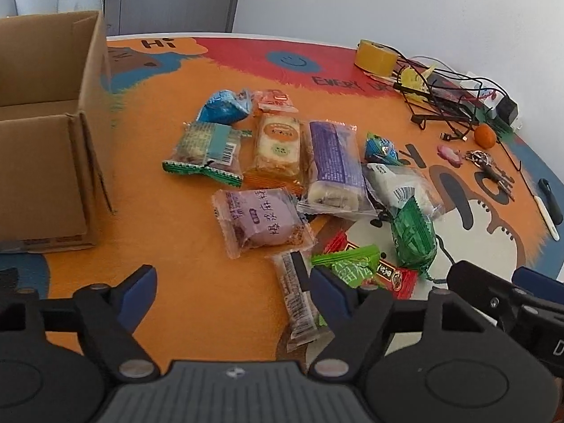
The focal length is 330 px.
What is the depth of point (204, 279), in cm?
18.8
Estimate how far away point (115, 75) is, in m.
0.358
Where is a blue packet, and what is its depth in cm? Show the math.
Location: (227, 107)
Edges: (201, 108), (252, 107)
Span in the image = sqrt((252 - 201)^2 + (108 - 107)^2) = 51 px
Physical span: about 4.7 cm
Distance = focal length * physical span / span in the image = 330 * 4.7 / 51 = 30.4 cm
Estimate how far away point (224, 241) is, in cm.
21.2
